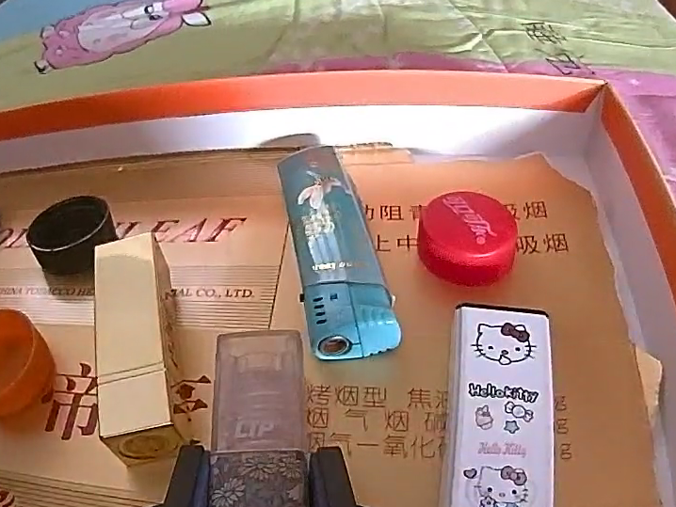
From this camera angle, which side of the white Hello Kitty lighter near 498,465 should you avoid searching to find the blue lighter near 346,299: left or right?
right

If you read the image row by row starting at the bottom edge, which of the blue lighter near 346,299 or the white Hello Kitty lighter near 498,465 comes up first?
the white Hello Kitty lighter

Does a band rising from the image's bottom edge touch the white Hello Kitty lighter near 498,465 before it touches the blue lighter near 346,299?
yes

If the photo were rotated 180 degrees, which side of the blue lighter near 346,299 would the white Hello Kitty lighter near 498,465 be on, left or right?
left

